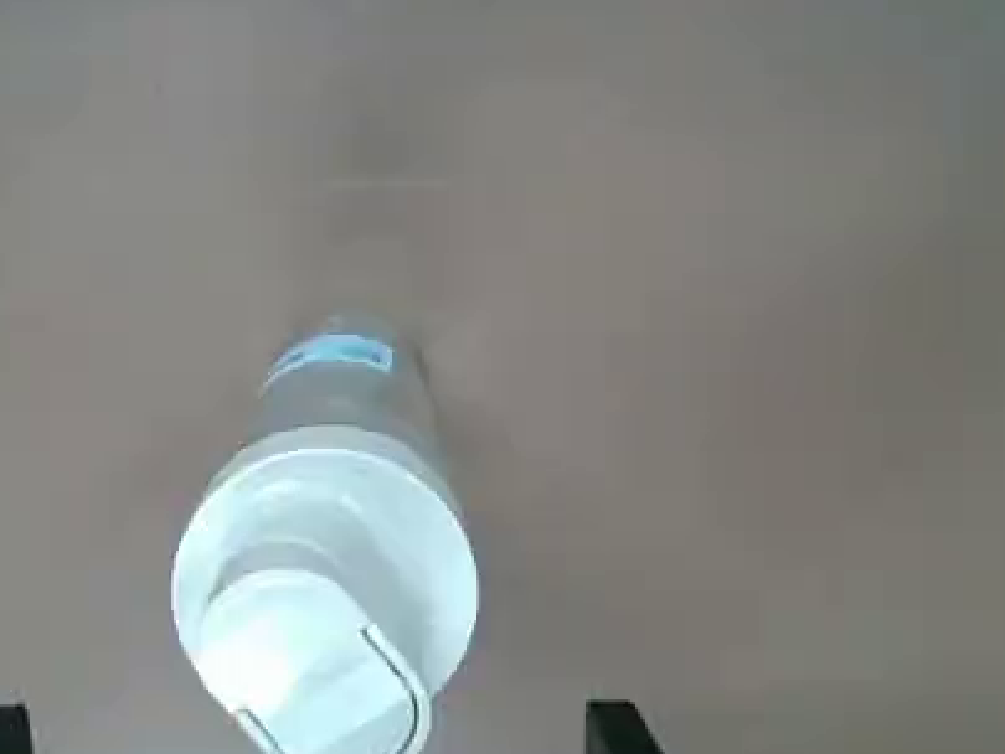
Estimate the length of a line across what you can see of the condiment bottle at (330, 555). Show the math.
True span ≈ 5.9 cm
Edge pixels: (208, 494), (474, 627)
Span in the image = √((474 − 208)² + (627 − 494)²) = 297 px
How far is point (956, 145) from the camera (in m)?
0.387
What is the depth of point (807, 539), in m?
0.417
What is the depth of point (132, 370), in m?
0.404
